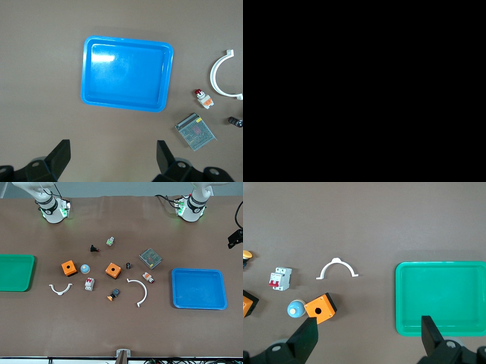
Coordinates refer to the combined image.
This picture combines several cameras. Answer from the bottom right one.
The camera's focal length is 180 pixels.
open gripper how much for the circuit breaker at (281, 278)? About 6.5 cm, judging by the image.
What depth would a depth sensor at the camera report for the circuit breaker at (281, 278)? Its depth is about 59.5 cm.
